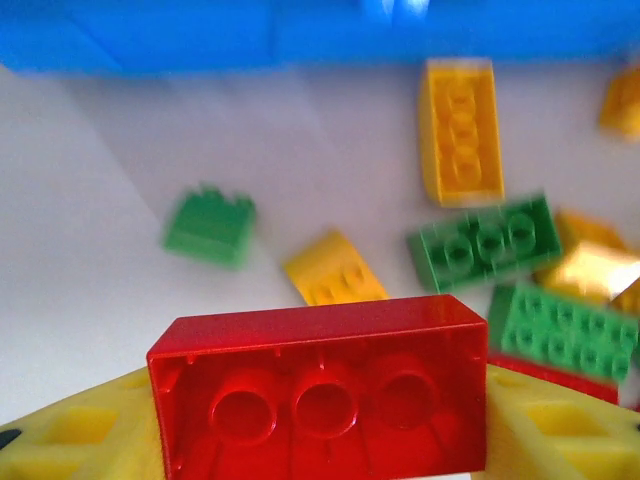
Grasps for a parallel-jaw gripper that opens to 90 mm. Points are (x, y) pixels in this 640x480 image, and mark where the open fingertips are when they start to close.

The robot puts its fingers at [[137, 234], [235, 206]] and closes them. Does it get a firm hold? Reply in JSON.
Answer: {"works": false, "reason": "finger_hits_object"}

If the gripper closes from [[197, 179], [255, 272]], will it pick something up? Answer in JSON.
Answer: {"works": true}

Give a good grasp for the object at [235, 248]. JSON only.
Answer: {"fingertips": [[161, 212], [276, 241]]}

